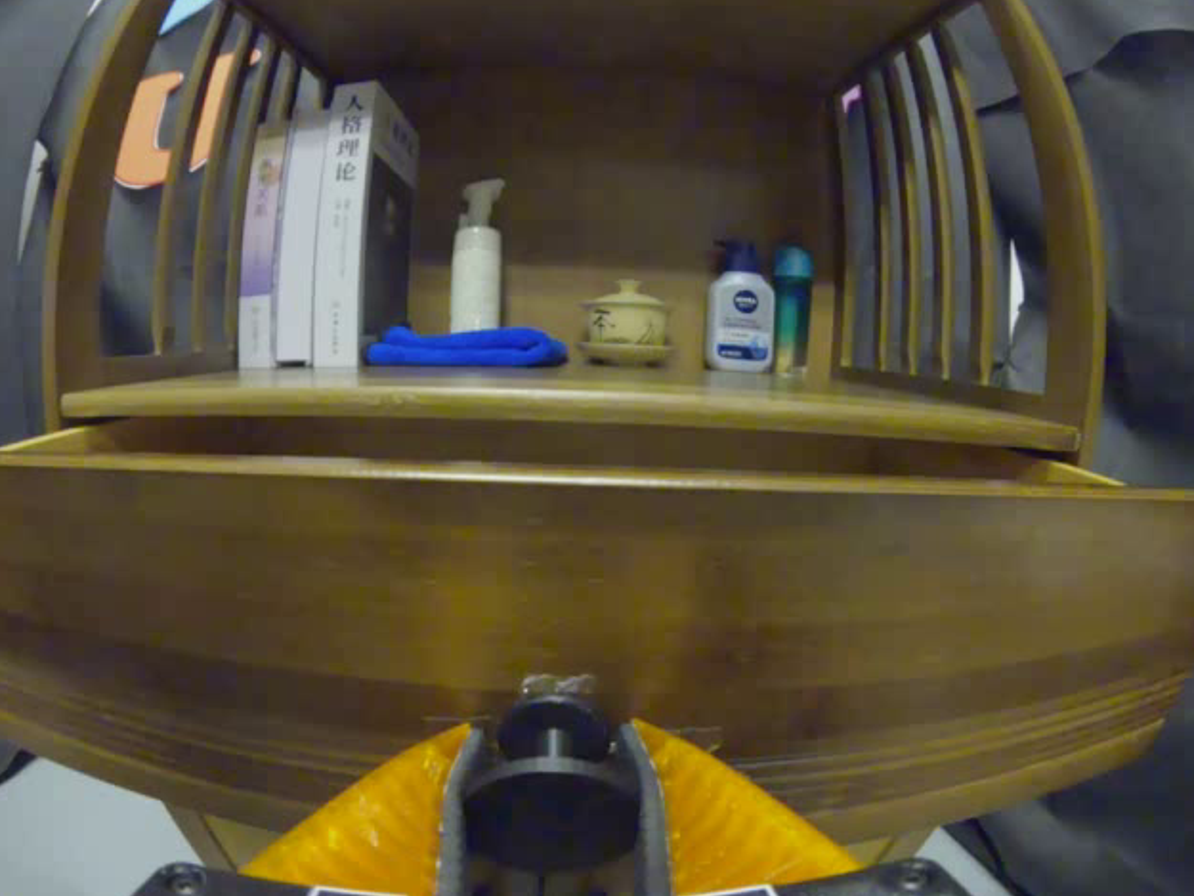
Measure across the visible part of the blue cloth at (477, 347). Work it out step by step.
Physical size ≈ 14.5 cm
Edges: (369, 346), (564, 348)
Apparent size = √((564 - 369)² + (348 - 346)²) = 195 px
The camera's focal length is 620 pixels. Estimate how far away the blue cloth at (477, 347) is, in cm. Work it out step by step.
Depth = focal length · physical size / apparent size = 620 · 14.5 / 195 = 46.1 cm
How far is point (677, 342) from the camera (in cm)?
56.8
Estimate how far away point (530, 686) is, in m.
0.135
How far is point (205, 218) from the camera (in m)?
0.354
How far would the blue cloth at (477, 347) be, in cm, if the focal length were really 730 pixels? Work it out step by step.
Depth = focal length · physical size / apparent size = 730 · 14.5 / 195 = 54.3 cm
